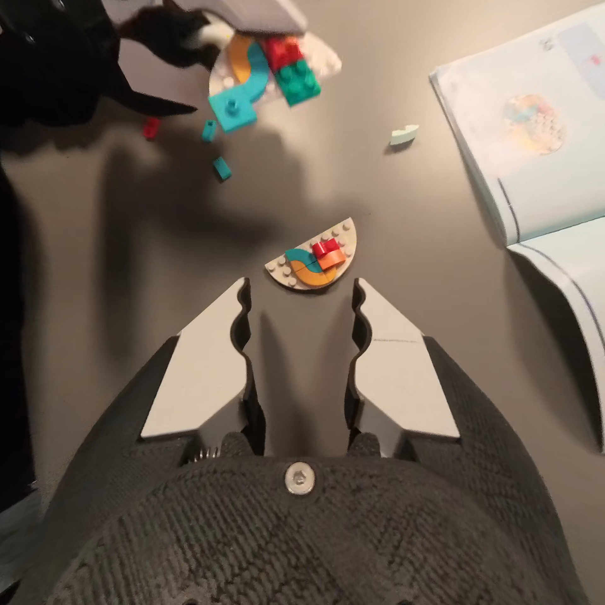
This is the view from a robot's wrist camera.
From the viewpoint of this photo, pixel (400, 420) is 6.4 cm away.
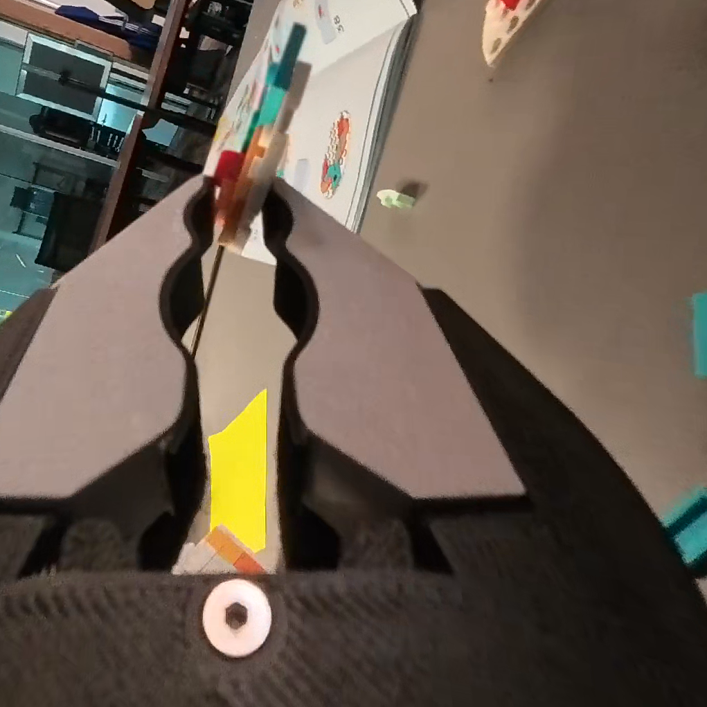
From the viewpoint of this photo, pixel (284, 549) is 25.5 cm away.
